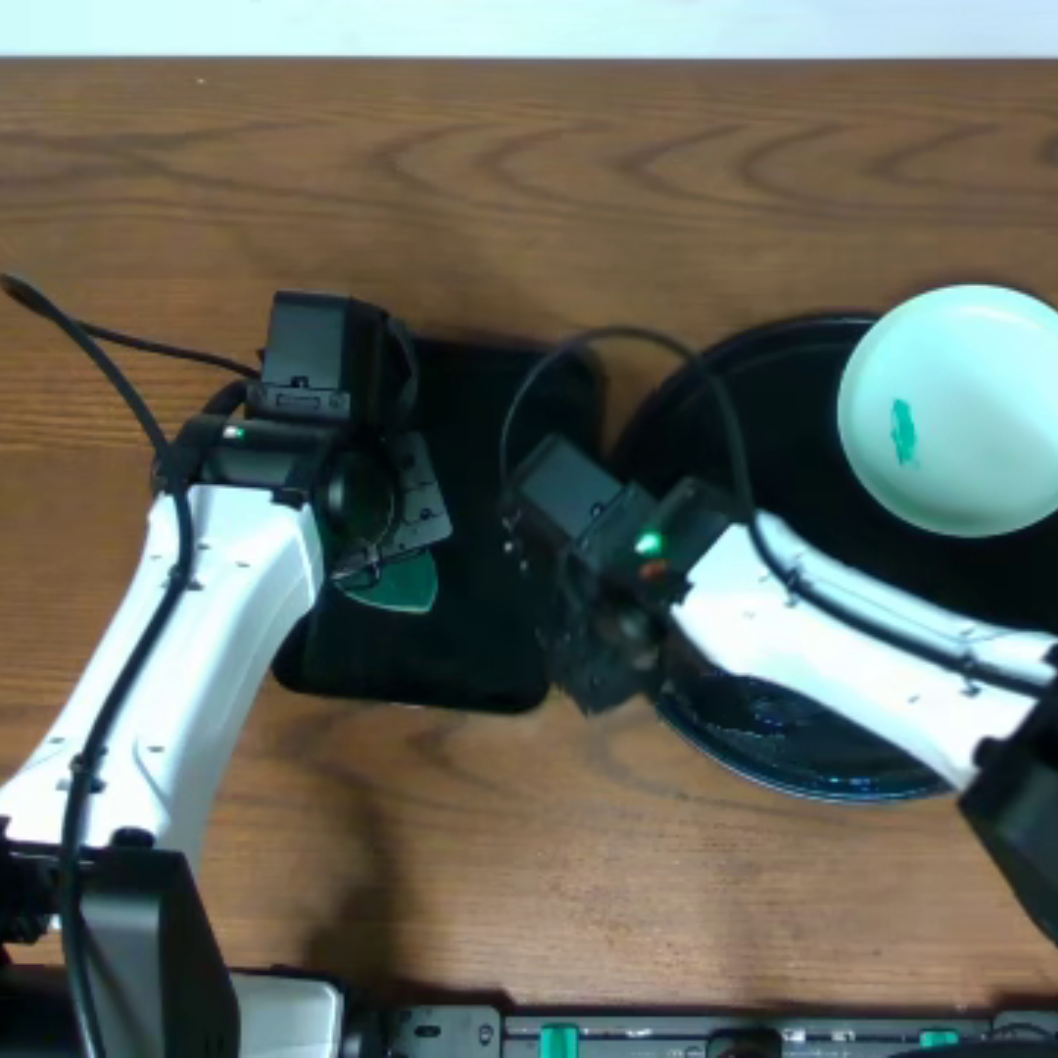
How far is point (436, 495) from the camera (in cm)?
76.2
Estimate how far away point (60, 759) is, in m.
0.454
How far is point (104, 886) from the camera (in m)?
0.414
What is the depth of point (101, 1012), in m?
0.419
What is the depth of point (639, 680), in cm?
79.2
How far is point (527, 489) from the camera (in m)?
0.687
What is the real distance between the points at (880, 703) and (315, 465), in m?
0.256
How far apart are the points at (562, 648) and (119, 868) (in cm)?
38.8
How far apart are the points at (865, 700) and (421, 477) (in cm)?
32.8
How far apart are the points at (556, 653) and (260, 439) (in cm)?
25.7
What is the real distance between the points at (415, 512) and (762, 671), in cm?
25.2
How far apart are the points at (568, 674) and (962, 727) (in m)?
0.337
